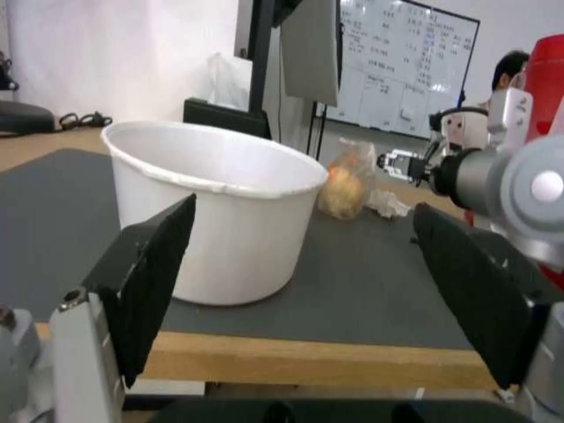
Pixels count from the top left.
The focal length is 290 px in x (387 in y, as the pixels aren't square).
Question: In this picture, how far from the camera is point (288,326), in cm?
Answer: 26.3 centimetres

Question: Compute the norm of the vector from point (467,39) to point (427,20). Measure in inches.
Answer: 19.4 inches

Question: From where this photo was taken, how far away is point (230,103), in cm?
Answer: 73.2 centimetres

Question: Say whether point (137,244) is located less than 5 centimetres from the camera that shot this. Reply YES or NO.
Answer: NO

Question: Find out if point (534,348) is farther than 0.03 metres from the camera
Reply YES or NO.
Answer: YES

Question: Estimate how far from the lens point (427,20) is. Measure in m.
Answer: 2.787 metres

